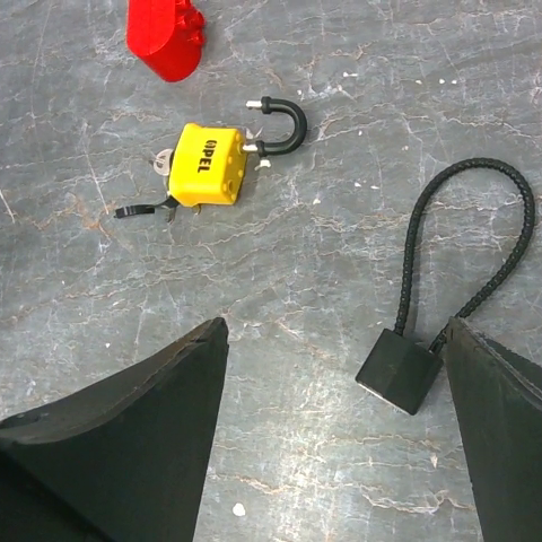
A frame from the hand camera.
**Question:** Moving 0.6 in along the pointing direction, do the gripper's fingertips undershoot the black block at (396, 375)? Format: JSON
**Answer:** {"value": true}

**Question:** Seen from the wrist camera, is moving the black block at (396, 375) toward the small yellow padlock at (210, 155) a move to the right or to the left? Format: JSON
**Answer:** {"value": "left"}

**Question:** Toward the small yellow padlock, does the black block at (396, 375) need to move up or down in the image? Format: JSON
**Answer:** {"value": "up"}

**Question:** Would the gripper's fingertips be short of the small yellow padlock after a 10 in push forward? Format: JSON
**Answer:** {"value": false}

